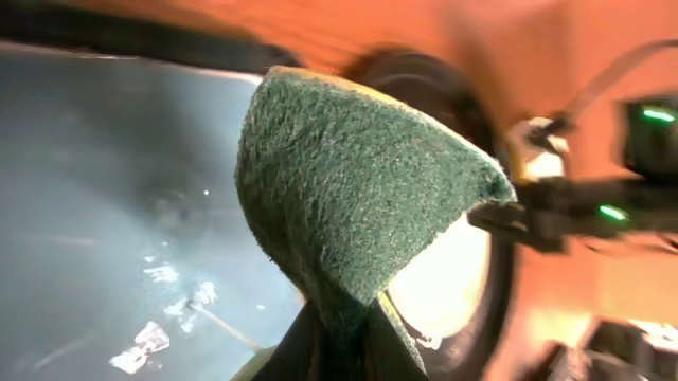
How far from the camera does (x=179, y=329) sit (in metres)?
0.192

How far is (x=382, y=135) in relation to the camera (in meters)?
0.079

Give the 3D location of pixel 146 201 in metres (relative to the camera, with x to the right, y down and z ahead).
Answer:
(-0.105, 0.006, 0.186)

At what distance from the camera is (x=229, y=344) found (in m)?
0.211

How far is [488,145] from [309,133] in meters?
0.431

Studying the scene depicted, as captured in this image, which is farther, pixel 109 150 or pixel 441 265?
pixel 441 265

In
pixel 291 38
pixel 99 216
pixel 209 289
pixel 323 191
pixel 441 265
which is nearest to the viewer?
pixel 323 191

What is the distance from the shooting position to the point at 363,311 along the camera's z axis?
3.09 inches

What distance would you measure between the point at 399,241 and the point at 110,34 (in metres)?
0.189

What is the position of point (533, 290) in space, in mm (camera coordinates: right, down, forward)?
(325, 168, 576)

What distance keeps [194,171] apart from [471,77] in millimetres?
417

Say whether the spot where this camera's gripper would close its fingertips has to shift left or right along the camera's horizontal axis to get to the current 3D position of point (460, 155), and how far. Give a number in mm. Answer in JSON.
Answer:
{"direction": "right", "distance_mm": 29}

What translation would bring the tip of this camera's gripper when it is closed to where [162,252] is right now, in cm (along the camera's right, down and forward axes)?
(-9.8, 0.0, 9.4)

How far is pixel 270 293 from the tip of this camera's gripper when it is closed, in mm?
149

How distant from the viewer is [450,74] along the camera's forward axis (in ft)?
1.342

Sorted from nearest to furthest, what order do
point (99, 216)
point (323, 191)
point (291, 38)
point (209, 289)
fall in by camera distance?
point (323, 191)
point (99, 216)
point (209, 289)
point (291, 38)

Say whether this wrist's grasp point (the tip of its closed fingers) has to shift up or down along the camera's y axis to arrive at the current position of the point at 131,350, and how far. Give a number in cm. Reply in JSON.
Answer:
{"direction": "down", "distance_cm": 4.9}

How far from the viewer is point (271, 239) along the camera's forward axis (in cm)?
8.6

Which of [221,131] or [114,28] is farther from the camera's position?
[221,131]

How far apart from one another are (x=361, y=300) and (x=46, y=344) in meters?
0.160

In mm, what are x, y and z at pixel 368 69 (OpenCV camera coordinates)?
(26, -117, 330)

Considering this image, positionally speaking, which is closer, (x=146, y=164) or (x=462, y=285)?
(x=146, y=164)

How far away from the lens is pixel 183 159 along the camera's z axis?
0.201 meters

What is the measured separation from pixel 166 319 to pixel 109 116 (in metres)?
0.112

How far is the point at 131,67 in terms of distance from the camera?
18.7 centimetres

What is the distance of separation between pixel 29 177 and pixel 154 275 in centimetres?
7.3

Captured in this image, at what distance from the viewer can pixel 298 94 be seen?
0.080 metres
